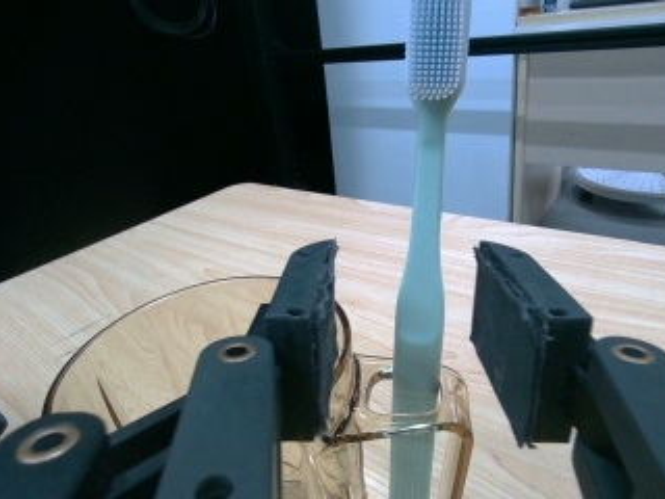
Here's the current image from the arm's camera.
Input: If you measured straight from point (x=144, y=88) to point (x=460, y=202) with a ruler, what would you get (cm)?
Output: about 103.5 cm
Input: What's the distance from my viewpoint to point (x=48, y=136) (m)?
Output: about 1.152 m
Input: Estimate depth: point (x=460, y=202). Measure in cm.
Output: about 153.0 cm
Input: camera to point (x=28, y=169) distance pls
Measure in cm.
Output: about 112.9 cm
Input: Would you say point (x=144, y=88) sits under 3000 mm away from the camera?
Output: yep
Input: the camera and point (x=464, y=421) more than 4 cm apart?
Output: yep
